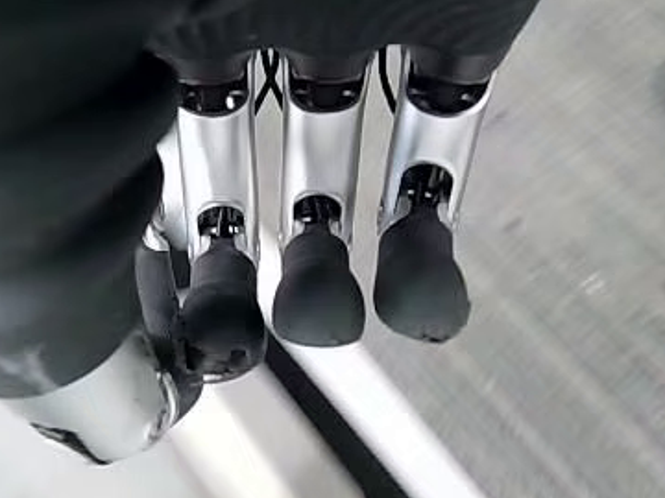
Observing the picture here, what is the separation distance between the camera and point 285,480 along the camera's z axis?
19.17 inches

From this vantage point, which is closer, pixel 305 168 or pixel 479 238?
pixel 305 168

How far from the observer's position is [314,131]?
133 mm

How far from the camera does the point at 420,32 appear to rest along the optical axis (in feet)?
0.295

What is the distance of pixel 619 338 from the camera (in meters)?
0.619

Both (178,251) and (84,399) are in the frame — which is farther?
(178,251)

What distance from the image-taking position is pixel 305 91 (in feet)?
0.418

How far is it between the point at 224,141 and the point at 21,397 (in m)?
0.071

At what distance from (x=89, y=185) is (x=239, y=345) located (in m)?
0.059

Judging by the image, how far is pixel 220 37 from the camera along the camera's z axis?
0.086 meters

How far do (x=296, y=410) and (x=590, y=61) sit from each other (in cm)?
43.4

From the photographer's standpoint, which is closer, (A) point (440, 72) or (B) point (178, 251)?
(A) point (440, 72)

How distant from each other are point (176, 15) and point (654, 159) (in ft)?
2.008

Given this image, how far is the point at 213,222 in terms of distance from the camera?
0.135 m

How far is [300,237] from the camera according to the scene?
139 mm

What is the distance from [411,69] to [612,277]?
0.563 m

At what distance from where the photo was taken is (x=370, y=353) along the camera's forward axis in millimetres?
718

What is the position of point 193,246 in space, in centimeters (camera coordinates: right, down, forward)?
(-3.3, -0.1, 13.5)

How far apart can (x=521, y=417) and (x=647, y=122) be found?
1.073 feet

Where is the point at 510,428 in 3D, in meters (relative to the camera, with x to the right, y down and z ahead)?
(0.201, 0.208, 0.681)

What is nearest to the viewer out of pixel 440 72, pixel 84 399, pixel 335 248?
pixel 84 399

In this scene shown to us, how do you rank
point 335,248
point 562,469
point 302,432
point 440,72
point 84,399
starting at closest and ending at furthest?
point 84,399 → point 440,72 → point 335,248 → point 302,432 → point 562,469

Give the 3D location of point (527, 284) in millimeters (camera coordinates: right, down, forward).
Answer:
(205, 41, 652)
